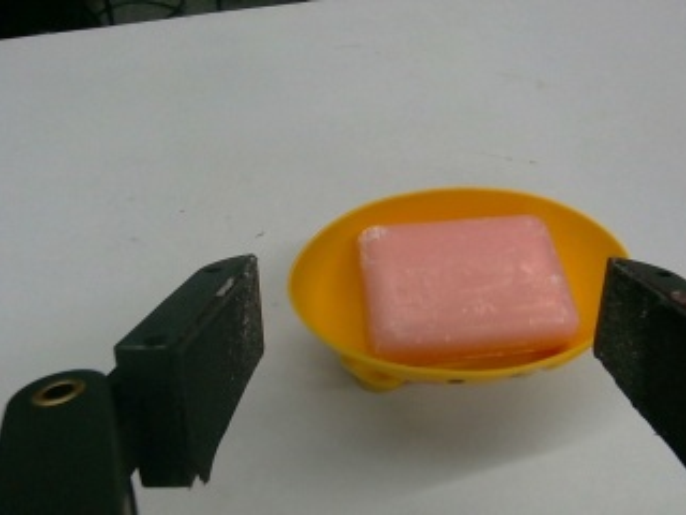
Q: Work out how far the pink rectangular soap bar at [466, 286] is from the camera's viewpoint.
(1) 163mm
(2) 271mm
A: 1
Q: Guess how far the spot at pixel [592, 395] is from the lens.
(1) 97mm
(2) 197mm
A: 2
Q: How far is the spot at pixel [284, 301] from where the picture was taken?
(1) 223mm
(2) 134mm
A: 1
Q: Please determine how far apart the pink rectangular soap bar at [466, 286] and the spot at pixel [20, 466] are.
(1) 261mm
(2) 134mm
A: 2
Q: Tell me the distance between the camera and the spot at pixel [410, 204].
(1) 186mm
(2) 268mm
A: 1
